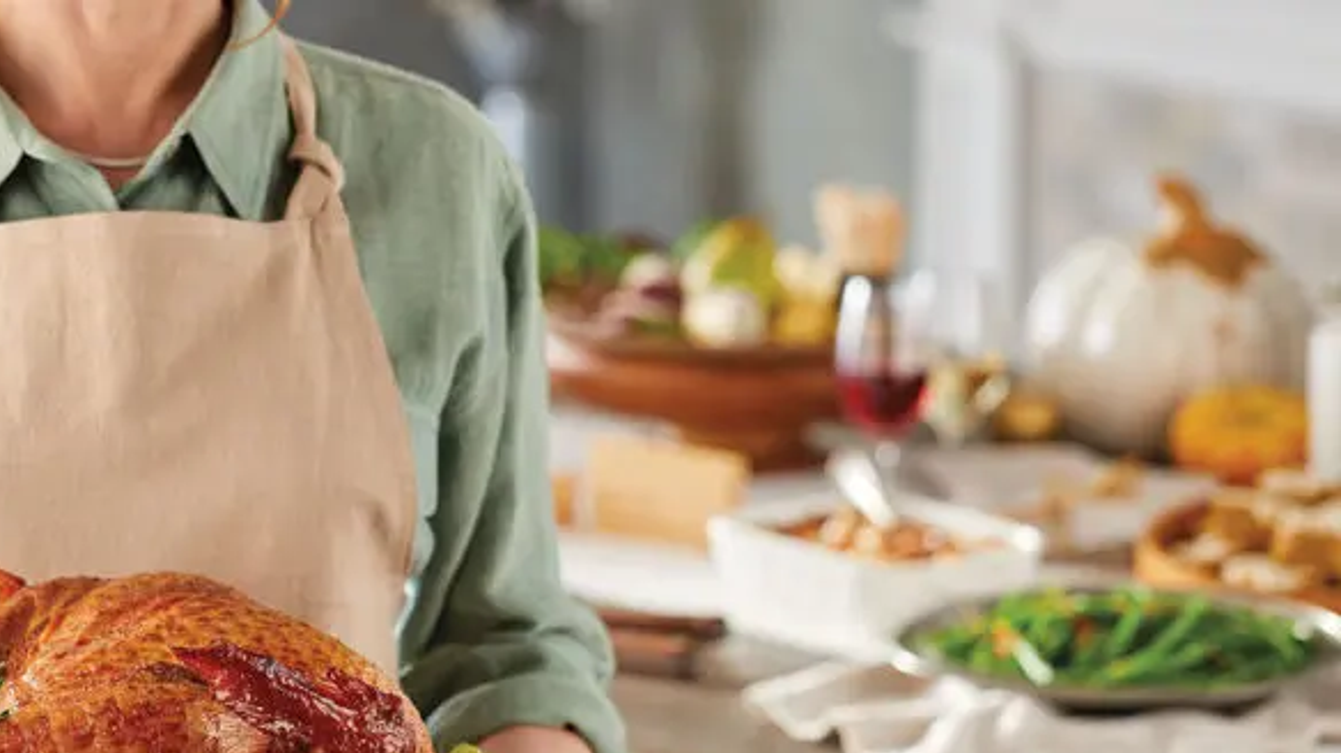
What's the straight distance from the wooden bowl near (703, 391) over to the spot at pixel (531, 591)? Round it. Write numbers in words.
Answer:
one hundred twenty-nine centimetres
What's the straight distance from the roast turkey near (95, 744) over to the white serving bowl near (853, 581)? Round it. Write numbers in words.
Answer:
one hundred eleven centimetres
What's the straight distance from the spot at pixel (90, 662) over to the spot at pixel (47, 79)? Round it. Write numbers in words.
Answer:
forty centimetres
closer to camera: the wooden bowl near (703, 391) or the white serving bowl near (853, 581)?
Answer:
the white serving bowl
